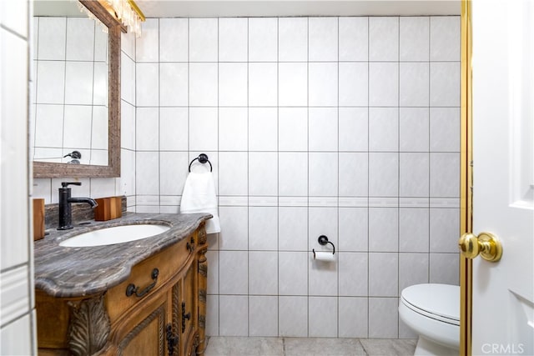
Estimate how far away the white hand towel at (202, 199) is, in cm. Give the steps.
Endpoints: (202, 172), (209, 234)
Actual span ≈ 38.4 cm
Span in pixels = sqrt((209 - 202)^2 + (234 - 172)^2) = 62 px
Focal length ≈ 250 px
Distance from the camera = focal length * actual span / span in pixels = 250 * 38.4 / 62 = 154.8 cm
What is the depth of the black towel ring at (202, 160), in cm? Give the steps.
Endpoints: (188, 165), (212, 165)
Actual span ≈ 15.7 cm
Span in pixels = 212 - 188 = 24 px
Distance from the camera = focal length * actual span / span in pixels = 250 * 15.7 / 24 = 163.5 cm
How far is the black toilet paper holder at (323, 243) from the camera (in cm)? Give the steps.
Endpoints: (323, 234), (323, 261)
Actual span ≈ 17.4 cm
Span in pixels = 261 - 234 = 27 px
Distance from the camera = focal length * actual span / span in pixels = 250 * 17.4 / 27 = 161.1 cm
